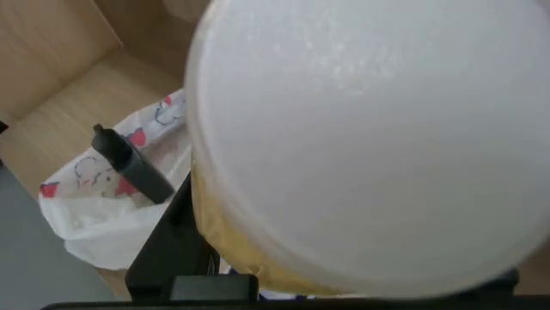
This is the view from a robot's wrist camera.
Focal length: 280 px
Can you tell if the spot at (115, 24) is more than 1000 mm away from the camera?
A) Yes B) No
B
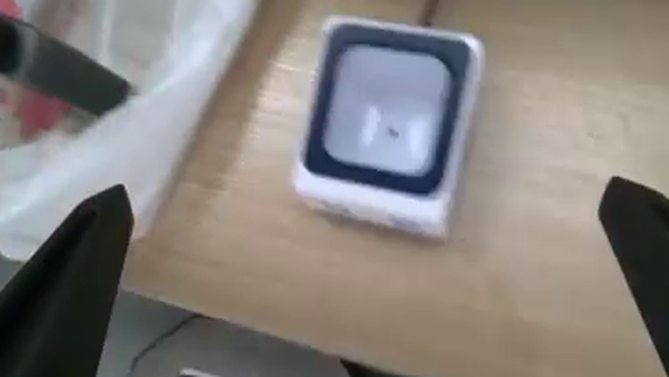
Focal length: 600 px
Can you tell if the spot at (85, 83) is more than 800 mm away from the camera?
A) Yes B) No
B
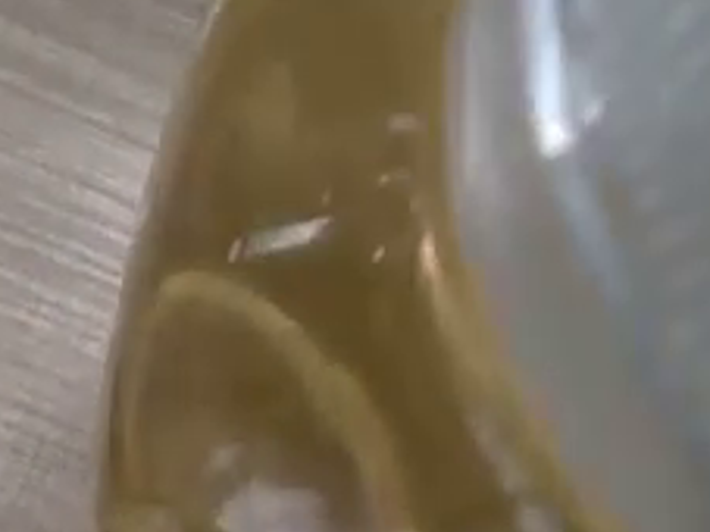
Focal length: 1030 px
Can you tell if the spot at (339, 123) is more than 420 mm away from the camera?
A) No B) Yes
A
